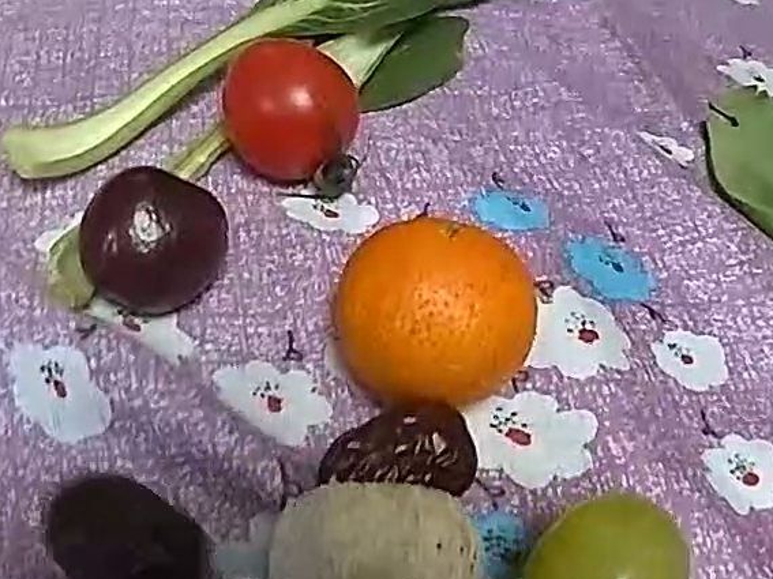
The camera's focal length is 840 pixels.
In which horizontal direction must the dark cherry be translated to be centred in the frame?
right
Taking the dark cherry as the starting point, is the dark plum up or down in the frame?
down
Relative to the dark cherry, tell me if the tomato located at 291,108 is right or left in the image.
right
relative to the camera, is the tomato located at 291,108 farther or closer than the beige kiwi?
farther
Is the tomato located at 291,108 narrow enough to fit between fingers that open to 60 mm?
yes
